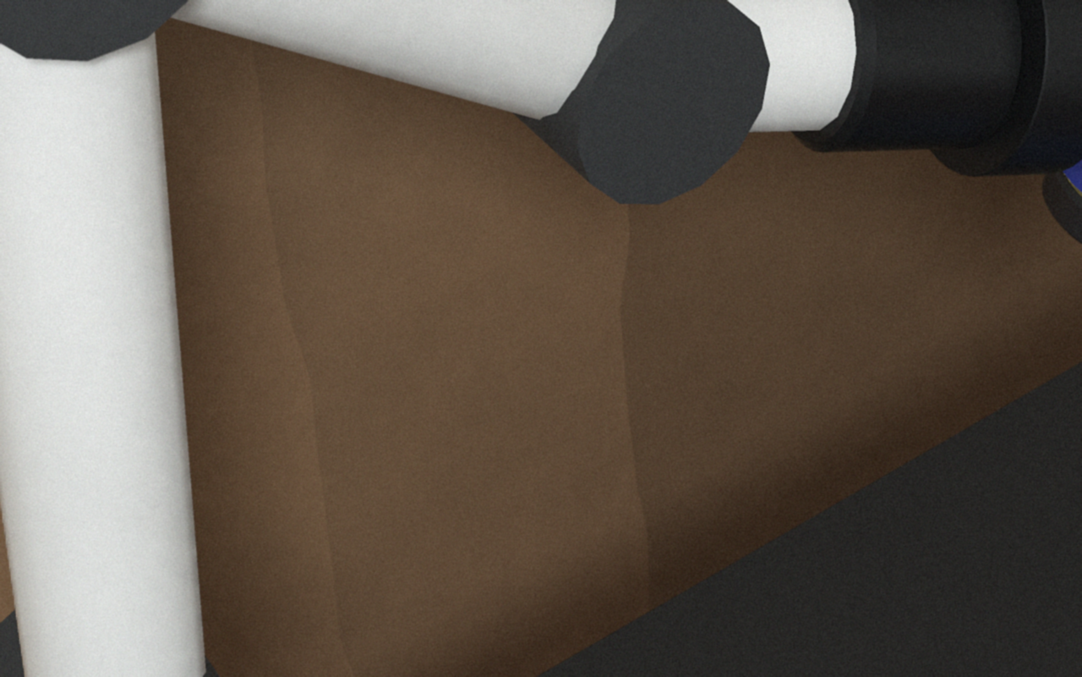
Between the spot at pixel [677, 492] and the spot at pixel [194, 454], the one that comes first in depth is the spot at pixel [194, 454].
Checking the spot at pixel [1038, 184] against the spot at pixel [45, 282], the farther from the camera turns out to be the spot at pixel [1038, 184].
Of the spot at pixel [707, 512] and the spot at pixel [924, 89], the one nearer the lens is the spot at pixel [924, 89].
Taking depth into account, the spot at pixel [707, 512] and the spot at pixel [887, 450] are 0.14 m apart.
